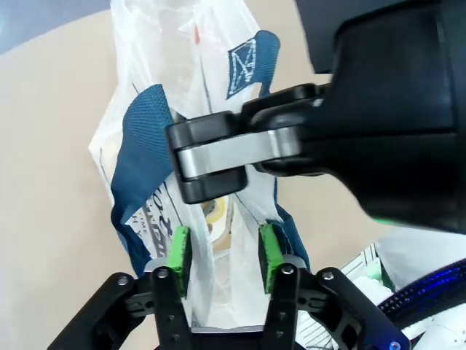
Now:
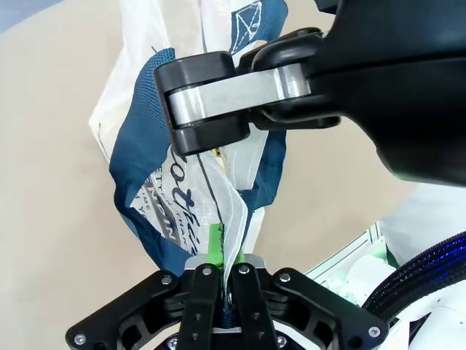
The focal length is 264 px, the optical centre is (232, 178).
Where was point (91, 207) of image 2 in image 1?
[90, 227]
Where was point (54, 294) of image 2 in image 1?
[51, 309]
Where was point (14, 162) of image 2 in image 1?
[16, 179]
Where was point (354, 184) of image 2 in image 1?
[348, 208]
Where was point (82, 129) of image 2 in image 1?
[83, 150]
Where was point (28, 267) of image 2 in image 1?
[27, 282]
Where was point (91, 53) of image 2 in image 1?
[93, 76]
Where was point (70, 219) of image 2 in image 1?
[69, 238]
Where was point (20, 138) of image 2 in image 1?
[21, 156]
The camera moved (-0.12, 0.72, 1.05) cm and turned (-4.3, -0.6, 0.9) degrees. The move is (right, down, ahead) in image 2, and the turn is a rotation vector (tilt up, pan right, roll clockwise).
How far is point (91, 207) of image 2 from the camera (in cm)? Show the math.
Same point in image 1: (90, 227)
Lens distortion: too large to triangulate
Estimated depth ≈ 33.7 cm
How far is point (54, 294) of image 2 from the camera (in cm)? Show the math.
Same point in image 1: (51, 309)
Lens distortion: too large to triangulate
Estimated depth ≈ 32.3 cm
